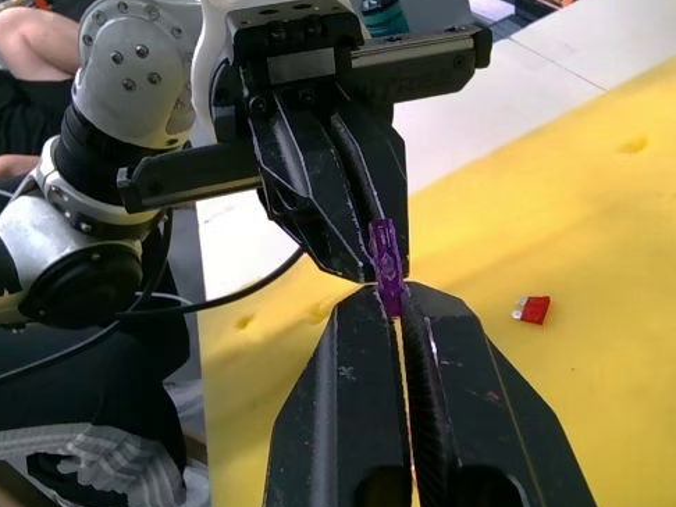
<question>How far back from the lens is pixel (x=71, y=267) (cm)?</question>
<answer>28.7</answer>
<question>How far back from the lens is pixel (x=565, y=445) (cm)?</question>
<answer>6.4</answer>
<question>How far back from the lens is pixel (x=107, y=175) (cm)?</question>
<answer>27.2</answer>
